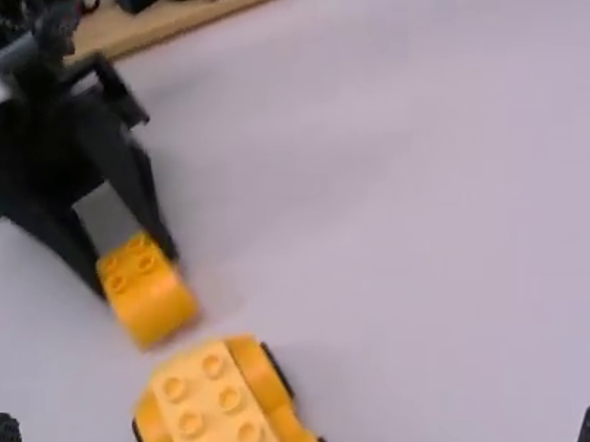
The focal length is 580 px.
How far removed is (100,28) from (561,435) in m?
0.467

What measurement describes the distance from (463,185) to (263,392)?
0.158 meters

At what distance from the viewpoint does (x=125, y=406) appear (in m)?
0.257

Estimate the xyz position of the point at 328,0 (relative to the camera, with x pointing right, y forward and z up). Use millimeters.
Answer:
(26, 463, 176)

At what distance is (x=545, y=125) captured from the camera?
32.2 centimetres

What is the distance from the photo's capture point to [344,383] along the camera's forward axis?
0.798 feet

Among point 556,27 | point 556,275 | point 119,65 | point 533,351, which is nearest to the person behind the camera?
point 533,351

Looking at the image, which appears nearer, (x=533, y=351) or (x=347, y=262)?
(x=533, y=351)

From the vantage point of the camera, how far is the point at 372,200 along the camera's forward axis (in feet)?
1.018

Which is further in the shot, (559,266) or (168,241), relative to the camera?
(168,241)

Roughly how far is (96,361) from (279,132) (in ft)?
0.571

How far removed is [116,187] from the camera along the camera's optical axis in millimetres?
276

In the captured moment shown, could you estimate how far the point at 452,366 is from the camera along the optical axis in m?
0.239

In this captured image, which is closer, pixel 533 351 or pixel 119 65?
pixel 533 351

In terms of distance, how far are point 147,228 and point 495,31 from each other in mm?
269

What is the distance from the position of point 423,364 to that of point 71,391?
0.162m

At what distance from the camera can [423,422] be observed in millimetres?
226

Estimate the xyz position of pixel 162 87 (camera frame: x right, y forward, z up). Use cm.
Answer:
(-9.8, 42.6, 9.8)

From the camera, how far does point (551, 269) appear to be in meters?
0.260

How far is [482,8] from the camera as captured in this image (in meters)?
0.413

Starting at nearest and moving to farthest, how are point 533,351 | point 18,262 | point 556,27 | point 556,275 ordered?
point 533,351 → point 556,275 → point 18,262 → point 556,27

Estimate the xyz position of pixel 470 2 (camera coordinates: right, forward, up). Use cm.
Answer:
(12.8, 42.0, 15.9)

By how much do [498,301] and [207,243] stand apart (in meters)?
0.152
